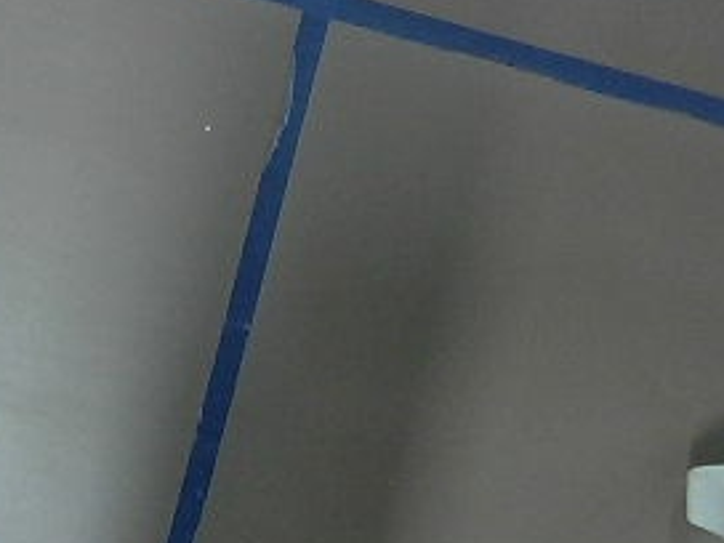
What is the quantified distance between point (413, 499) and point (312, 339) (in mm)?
72

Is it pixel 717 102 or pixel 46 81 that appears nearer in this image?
pixel 46 81

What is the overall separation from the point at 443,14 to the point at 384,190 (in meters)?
0.064

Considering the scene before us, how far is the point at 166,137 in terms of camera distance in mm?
437

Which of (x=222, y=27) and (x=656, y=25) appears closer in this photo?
(x=222, y=27)

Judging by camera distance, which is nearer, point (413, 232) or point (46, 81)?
point (46, 81)

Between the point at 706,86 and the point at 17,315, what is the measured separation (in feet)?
0.854

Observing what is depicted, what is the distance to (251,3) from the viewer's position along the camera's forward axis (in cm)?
43.9

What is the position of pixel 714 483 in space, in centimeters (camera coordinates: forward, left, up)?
(44.9, -12.2, -7.5)

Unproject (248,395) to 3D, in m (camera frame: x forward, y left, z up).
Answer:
(0.448, 0.041, -0.045)

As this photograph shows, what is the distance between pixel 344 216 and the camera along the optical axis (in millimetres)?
450

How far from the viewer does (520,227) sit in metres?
0.462

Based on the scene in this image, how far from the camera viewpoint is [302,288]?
44.9cm

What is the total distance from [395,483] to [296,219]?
4.11 inches

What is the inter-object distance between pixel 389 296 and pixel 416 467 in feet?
0.211

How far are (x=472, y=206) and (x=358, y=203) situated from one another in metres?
0.041

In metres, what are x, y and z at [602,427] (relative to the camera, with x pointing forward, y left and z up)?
(0.473, -0.089, -0.058)

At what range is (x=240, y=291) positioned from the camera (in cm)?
44.5

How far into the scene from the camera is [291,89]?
444mm

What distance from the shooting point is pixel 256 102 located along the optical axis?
441mm

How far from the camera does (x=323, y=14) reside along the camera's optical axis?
0.444 m
